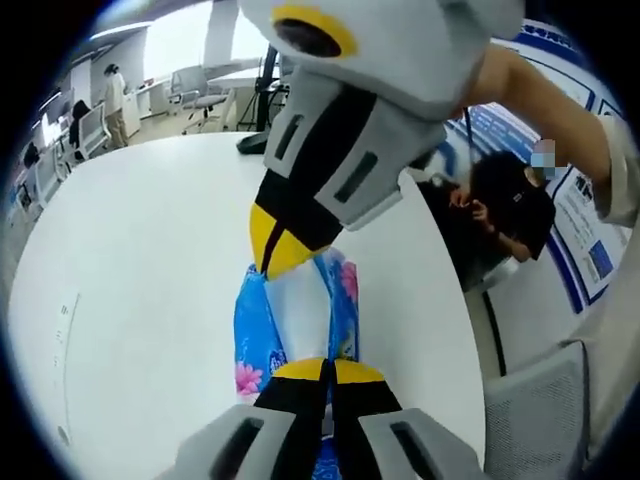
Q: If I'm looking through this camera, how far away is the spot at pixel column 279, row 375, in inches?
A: ~3.3 inches
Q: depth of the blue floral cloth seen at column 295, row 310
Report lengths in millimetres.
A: ~206 millimetres
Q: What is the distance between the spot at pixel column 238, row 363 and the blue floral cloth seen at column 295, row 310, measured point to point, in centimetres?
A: ~8.5 centimetres
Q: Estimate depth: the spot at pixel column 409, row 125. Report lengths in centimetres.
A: ~6.4 centimetres
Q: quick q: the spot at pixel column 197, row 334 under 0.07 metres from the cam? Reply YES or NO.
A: NO
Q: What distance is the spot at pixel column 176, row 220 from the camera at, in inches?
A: ~9.1 inches
